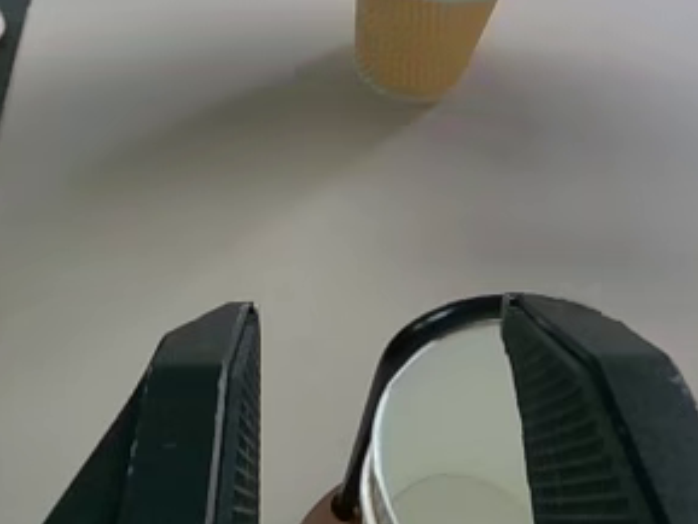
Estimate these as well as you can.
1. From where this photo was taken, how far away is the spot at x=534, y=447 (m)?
Roughly 0.10 m.
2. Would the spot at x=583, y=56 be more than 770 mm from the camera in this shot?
no
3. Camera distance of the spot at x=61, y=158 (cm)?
That's 38 cm.
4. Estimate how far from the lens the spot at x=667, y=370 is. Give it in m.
Maybe 0.08 m.
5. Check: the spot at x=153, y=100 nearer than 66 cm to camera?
yes
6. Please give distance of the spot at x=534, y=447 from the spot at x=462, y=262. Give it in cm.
Just about 29 cm.
